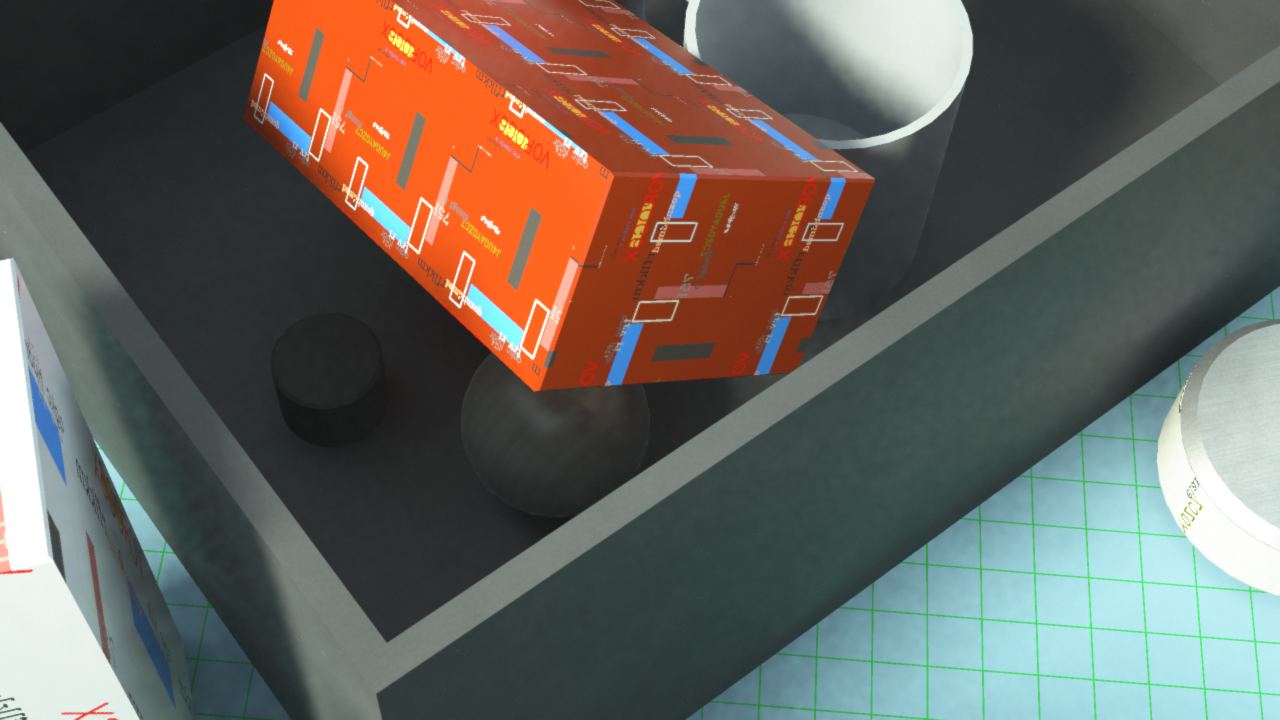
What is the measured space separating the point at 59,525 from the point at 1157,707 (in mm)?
340

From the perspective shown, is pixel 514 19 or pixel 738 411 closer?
pixel 738 411

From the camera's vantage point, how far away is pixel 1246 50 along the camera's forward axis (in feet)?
2.203

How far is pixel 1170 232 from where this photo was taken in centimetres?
51.7

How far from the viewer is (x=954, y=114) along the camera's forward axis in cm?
57.8

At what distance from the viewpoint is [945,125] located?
0.573 meters

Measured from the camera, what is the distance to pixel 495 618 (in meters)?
0.403

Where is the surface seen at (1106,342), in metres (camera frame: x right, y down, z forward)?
(0.135, -0.005, 0.559)

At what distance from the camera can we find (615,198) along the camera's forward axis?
18.01 inches

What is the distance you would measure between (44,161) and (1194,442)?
38.8 cm

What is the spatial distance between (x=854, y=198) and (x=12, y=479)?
0.238 meters

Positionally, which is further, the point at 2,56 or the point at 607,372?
the point at 2,56

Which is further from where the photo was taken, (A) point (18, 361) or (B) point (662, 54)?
(B) point (662, 54)

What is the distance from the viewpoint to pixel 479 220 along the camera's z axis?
491 millimetres

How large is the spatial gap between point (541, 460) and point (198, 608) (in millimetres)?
117

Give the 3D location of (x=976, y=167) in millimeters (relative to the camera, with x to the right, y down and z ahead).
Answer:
(117, -67, 669)

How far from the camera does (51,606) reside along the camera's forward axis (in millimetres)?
378
